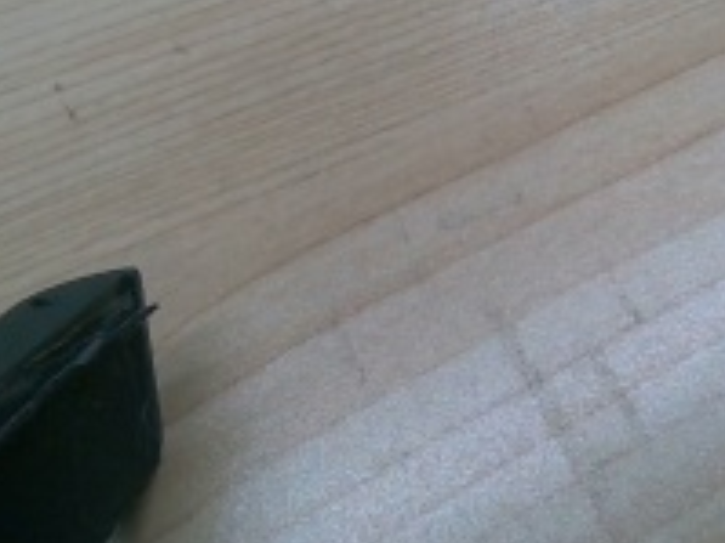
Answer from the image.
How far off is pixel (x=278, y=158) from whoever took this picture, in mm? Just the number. 119
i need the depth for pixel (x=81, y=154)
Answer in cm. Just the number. 12.4
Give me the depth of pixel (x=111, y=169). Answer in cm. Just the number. 12.2
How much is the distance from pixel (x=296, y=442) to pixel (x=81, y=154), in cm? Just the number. 5.6
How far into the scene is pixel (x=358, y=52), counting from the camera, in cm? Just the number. 12.5
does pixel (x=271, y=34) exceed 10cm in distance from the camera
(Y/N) Y
